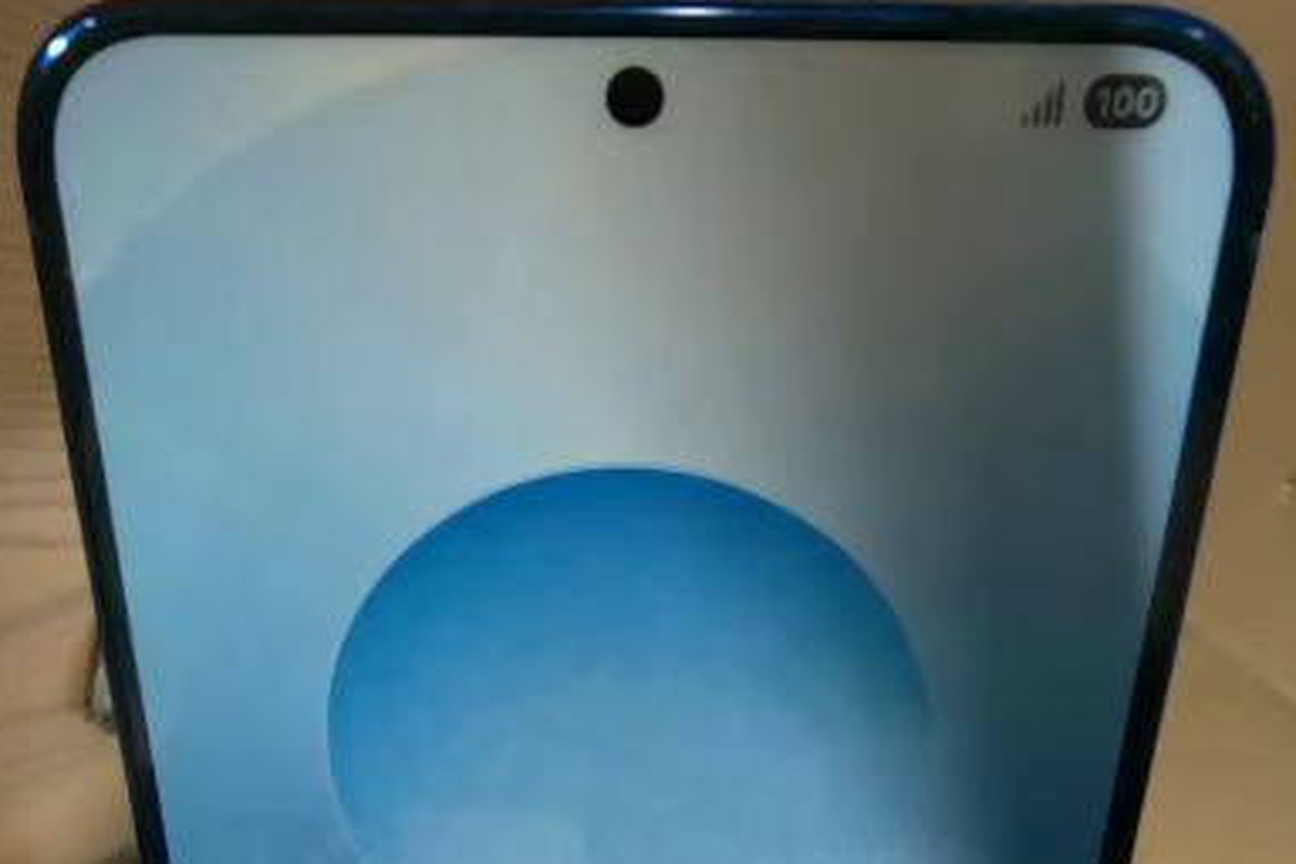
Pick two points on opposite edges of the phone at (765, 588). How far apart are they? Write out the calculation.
Physical size ≈ 7.6 cm
Endpoints: (96, 588), (1182, 588)
Size in pixels = 1182 − 96 = 1086 px
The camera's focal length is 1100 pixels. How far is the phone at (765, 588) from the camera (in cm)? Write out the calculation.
Depth = focal length × physical size ÷ size in pixels = 1100 × 7.6 ÷ 1086 = 7.7 cm
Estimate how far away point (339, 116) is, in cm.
6.7
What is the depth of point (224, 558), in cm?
7.6
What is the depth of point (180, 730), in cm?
8.1
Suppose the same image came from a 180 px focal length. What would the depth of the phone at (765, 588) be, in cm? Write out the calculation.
Depth = focal length × physical size ÷ size in pixels = 180 × 7.6 ÷ 1086 = 1.3 cm
